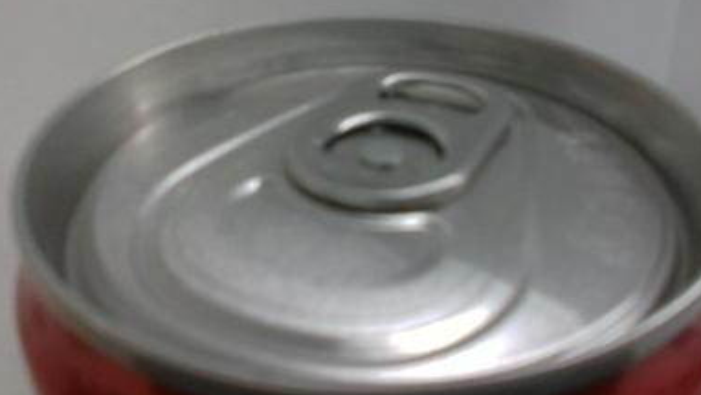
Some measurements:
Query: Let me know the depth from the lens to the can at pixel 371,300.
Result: The can at pixel 371,300 sits about 0.161 metres away.
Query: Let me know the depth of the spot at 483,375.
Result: The spot at 483,375 sits about 0.156 metres away.
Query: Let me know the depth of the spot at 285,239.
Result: The spot at 285,239 sits about 0.167 metres away.
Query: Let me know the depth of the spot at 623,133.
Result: The spot at 623,133 sits about 0.191 metres away.
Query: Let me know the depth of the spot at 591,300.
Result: The spot at 591,300 sits about 0.181 metres away.
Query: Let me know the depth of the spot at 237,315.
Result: The spot at 237,315 sits about 0.157 metres away.
